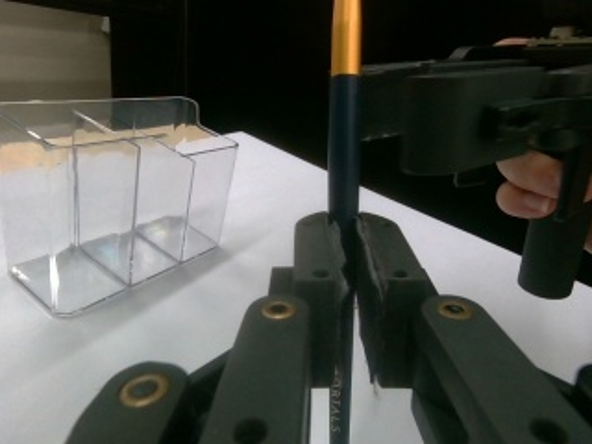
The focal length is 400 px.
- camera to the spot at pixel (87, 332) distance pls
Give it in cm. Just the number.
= 21
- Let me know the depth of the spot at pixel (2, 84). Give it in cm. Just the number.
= 131
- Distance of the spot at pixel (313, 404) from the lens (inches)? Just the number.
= 8
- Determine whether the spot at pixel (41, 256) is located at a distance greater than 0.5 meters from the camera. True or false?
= False.
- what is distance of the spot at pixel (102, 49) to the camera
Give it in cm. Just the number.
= 156
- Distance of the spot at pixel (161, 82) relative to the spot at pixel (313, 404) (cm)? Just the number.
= 134
